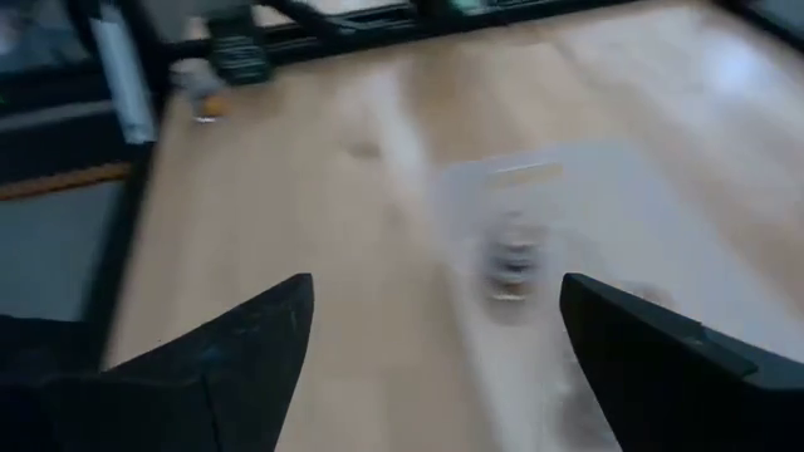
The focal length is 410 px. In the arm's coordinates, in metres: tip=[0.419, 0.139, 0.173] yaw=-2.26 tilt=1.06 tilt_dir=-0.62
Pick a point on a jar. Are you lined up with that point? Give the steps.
Jar: pixel (510, 256)
Spot straight below the gripper: (454, 442)
Offset right in the image ≈ 0.046 m
Offset up in the image ≈ 0.106 m
Image right, in the arm's axes = (cos(yaw), sin(yaw)) = (cos(-2.26), sin(-2.26)) = (-0.636, -0.772)
Image up, in the arm's axes = (-sin(yaw), cos(yaw)) = (0.772, -0.636)
Move = offset right × image right + offset up × image up = 0.046 × (-0.636, -0.772) + 0.106 × (0.772, -0.636) = (0.053, -0.103) m
Target = tip + move = (0.419, 0.139) + (0.053, -0.103) = (0.472, 0.036) m
Distance to move = √(0.053² + (-0.103)²) = 0.116 m
Lined up (within 0.02 m)? 0.116 ≥ 0.02, so no
